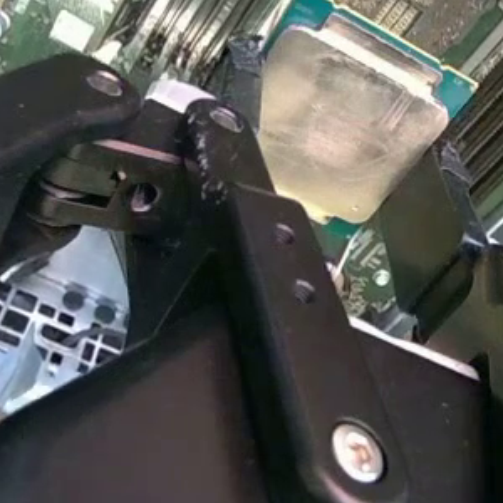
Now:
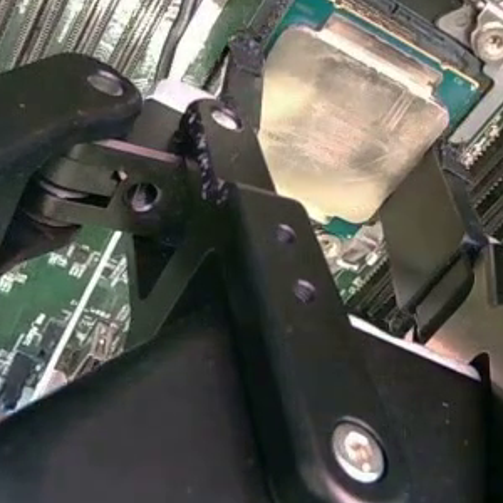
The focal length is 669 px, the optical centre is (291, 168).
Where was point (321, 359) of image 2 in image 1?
on the gripper
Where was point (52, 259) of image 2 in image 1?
hidden
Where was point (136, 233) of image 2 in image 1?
on the gripper
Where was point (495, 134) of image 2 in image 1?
out of view
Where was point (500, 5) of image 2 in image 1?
out of view
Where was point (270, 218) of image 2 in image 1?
on the gripper
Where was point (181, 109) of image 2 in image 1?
on the gripper
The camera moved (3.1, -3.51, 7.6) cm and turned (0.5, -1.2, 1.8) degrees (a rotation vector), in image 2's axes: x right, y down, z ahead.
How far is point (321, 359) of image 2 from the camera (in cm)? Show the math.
Match in image 1: it moves with the camera, so can't triangulate
Depth by eye ≈ 7.0 cm
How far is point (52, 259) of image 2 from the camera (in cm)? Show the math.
Match in image 1: hidden, so can't triangulate
Depth by eye ≈ 19.3 cm
